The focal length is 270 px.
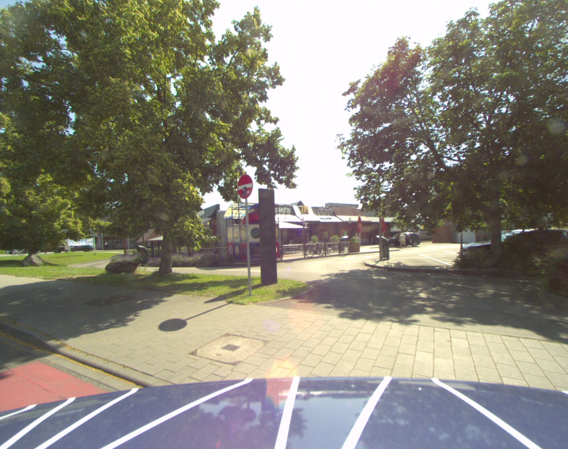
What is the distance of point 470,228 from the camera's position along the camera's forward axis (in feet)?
37.7

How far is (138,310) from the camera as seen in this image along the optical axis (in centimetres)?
591

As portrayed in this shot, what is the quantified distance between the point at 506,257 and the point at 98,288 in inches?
585

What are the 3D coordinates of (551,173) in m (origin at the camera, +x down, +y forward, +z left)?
(-1.57, 8.07, -8.35)

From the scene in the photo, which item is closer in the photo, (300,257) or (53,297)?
(53,297)

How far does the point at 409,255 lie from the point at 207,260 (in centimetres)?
1430

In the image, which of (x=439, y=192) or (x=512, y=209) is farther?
(x=512, y=209)

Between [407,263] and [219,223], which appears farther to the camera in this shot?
[219,223]

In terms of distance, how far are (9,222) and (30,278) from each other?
9.48 metres

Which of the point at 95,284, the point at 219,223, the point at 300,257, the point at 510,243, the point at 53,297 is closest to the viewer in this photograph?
the point at 53,297

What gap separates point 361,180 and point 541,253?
7.96m

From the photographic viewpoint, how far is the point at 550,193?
8.22 m

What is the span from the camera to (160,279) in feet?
31.2

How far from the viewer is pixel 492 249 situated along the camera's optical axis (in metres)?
10.9

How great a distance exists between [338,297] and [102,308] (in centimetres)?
570

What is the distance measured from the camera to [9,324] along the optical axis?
215 inches

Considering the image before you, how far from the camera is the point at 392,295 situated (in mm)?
7099

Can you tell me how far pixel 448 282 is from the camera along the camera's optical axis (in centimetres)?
911

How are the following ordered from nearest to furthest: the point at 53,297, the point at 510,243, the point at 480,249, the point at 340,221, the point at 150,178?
the point at 150,178
the point at 53,297
the point at 510,243
the point at 480,249
the point at 340,221

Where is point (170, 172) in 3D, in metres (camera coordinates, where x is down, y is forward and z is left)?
(-1.20, 6.65, 2.66)

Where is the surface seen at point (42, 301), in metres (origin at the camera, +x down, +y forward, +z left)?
(2.05, 7.35, 6.35)

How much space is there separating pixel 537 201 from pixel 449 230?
112ft

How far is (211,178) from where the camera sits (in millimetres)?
10671
